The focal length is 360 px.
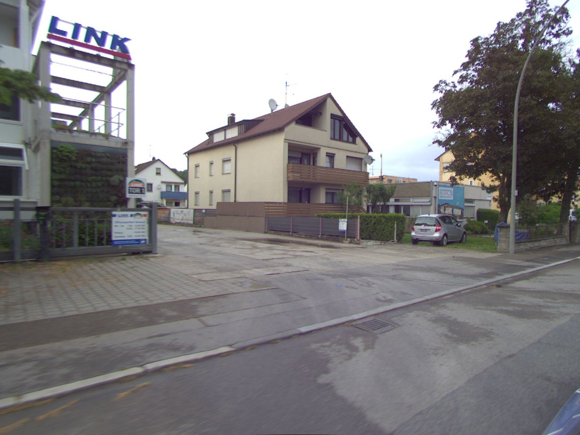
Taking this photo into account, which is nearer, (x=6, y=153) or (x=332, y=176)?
(x=6, y=153)

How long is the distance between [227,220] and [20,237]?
1675 cm

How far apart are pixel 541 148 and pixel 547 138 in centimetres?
232

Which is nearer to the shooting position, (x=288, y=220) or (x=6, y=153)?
(x=6, y=153)

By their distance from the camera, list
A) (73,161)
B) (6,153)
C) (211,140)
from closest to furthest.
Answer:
(73,161), (6,153), (211,140)

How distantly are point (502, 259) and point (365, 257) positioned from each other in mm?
4816

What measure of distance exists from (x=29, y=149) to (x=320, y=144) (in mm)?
18043

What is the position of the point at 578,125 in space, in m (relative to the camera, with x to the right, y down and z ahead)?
(12.58, -3.86, 15.32)

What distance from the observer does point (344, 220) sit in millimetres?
17908

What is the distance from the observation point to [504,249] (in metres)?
14.7

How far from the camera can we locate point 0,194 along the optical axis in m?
13.2

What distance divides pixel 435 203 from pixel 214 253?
25.3 meters

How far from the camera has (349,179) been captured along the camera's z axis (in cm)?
2828

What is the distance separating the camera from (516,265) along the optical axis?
10894 mm

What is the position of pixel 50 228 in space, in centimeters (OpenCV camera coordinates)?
(-750, 35, 1148)

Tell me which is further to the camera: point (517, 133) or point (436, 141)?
point (436, 141)

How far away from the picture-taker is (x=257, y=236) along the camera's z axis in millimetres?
21330

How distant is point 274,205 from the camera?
931 inches

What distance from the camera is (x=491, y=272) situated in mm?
9794

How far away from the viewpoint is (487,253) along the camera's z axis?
1371 centimetres

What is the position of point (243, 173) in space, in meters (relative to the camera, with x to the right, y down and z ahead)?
(-3.74, -3.38, 29.00)

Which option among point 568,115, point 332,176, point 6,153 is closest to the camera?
point 6,153

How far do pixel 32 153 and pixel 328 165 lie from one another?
19370 mm
